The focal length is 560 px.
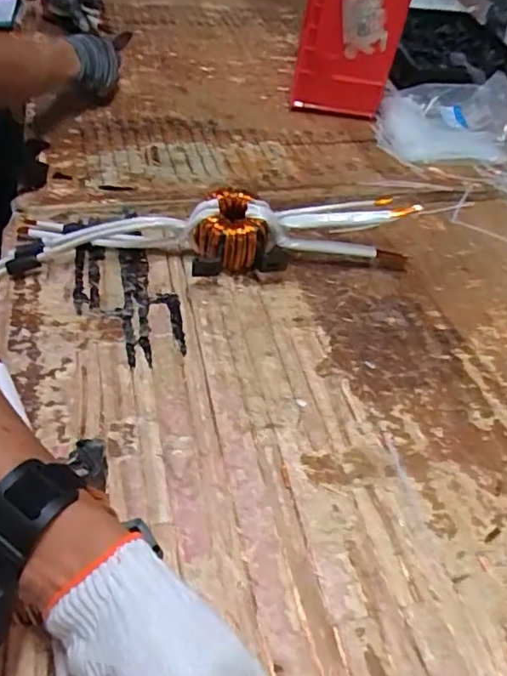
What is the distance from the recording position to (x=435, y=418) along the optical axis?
0.52 metres

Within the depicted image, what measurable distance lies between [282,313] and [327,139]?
0.39m

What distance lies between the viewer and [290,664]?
372 mm

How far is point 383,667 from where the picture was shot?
377mm

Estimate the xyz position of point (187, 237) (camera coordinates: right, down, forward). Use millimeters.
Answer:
(-73, -112, 616)

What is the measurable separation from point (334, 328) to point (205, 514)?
239 millimetres

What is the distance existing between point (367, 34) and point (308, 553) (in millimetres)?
732

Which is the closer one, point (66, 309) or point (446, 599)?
point (446, 599)

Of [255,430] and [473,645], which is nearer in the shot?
[473,645]

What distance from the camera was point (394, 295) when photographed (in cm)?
62.5

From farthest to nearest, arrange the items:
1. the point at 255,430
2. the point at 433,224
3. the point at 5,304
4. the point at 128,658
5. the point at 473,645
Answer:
the point at 433,224 > the point at 5,304 > the point at 255,430 > the point at 473,645 > the point at 128,658

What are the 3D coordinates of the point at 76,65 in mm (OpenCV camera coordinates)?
(-258, -396, 788)

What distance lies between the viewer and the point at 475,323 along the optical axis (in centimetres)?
60.8

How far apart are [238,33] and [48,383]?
923mm

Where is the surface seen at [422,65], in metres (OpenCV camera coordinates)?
(0.296, -0.478, 0.966)

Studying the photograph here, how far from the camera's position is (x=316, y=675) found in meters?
0.37

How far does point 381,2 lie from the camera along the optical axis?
0.78 meters

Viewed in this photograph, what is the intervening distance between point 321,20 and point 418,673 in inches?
31.49

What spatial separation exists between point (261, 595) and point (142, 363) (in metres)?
0.22

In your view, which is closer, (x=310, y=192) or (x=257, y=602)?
(x=257, y=602)

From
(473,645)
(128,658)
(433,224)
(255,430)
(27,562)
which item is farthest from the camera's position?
(433,224)

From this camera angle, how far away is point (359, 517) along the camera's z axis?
0.44m

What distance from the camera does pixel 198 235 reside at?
1.997ft
